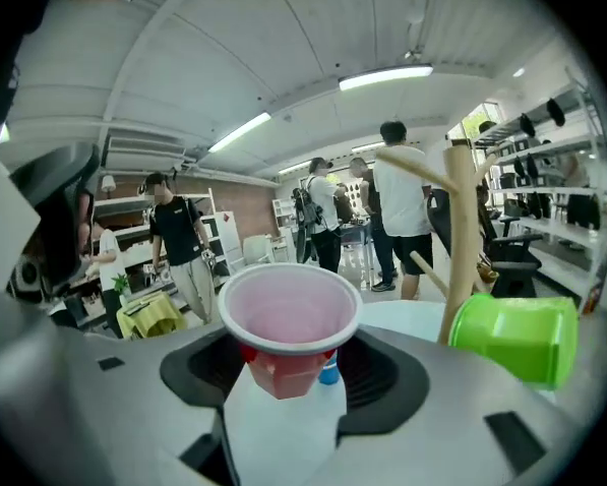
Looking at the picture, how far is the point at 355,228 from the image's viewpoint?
6.619 ft

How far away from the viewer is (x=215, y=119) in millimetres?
1969

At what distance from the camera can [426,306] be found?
0.386 meters

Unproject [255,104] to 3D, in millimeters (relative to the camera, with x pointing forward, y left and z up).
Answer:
(1923, 722, 2230)

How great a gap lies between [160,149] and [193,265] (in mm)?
2331

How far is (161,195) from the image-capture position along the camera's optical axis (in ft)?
3.503

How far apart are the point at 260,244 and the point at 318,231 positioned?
1260 mm

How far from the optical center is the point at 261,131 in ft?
9.147

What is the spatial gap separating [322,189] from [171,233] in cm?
160.5

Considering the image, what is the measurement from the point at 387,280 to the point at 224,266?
10.071 feet

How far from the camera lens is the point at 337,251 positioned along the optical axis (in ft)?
6.117

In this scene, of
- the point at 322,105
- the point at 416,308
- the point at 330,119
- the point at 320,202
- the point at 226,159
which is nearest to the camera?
the point at 416,308

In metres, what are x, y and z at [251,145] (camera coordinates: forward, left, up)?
(3.251, 1.212, 2.346)

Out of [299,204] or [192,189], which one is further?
[192,189]

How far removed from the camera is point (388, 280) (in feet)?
6.352

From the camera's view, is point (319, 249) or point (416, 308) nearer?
point (416, 308)

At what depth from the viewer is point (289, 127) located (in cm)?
287.9

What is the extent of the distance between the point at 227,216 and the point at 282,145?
2.290 metres

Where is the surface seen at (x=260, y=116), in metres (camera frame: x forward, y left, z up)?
(1.805, 0.579, 1.814)

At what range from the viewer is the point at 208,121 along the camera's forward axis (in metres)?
1.956

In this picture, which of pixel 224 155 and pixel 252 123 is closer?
pixel 252 123

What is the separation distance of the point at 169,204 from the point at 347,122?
3.758 metres

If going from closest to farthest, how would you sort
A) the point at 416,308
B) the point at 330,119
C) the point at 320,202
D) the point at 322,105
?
the point at 416,308 → the point at 320,202 → the point at 322,105 → the point at 330,119
